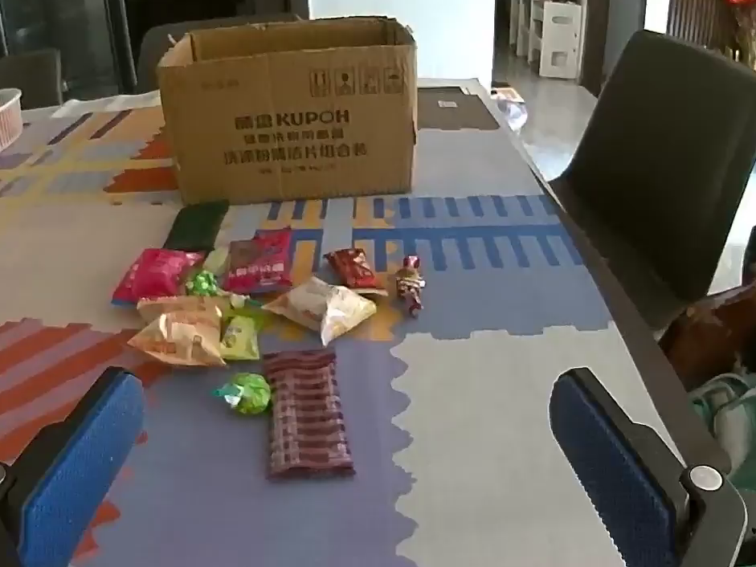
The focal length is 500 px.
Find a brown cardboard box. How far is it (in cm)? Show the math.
Position in the image: (298, 110)
Edges: (165, 120), (415, 101)
Span in the image = sqrt((415 - 165)^2 + (120 - 101)^2) = 251 px
Actual span: about 22.8 cm
Depth = focal length * actual span / span in the image = 500 * 22.8 / 251 = 45.4 cm
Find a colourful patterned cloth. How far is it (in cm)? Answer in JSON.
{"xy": [463, 512], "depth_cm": 21.4}
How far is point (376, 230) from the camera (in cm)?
43.8
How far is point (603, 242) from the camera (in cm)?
79.0
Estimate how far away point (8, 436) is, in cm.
24.5
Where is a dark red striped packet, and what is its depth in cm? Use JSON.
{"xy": [307, 440], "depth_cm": 24.9}
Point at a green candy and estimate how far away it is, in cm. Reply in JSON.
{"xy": [244, 393], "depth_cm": 26.4}
